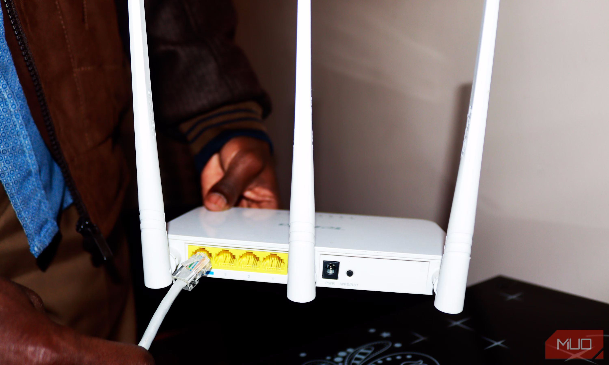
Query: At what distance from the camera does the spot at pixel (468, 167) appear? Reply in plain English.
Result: Approximately 157mm.
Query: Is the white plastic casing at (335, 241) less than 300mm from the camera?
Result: Yep
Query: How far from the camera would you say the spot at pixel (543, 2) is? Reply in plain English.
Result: Roughly 256mm from the viewpoint.
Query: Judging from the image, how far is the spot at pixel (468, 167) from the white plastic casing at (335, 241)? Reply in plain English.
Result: About 69mm.
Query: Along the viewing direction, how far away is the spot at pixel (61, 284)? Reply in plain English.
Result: It's roughly 256mm from the lens.
